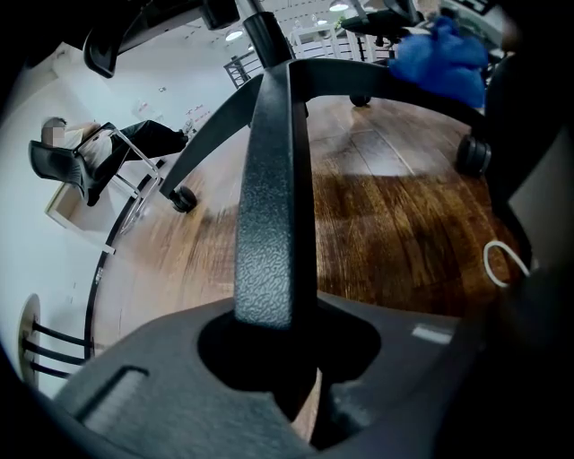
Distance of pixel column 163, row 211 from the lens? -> Roughly 42 cm.
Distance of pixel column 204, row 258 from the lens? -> Roughly 21 cm.
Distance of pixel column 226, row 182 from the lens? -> Roughly 32 cm.
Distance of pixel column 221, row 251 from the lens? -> Roughly 21 cm.
